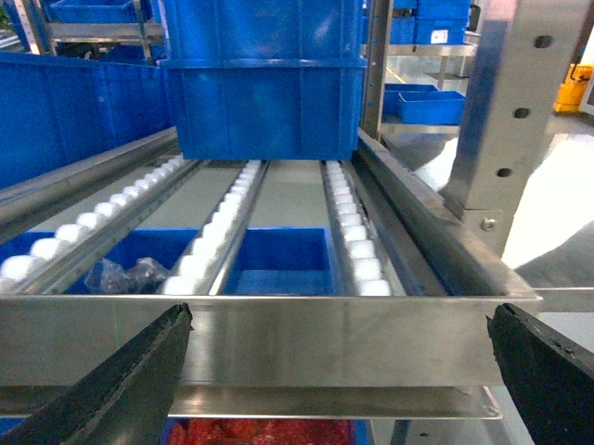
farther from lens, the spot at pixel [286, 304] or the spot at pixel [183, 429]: the spot at pixel [183, 429]
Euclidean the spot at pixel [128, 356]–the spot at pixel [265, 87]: 61.4 centimetres
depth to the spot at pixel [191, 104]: 64.5 centimetres
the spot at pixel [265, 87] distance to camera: 62.9 centimetres
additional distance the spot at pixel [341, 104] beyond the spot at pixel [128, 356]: 56.0 centimetres
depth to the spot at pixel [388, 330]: 22.0 centimetres
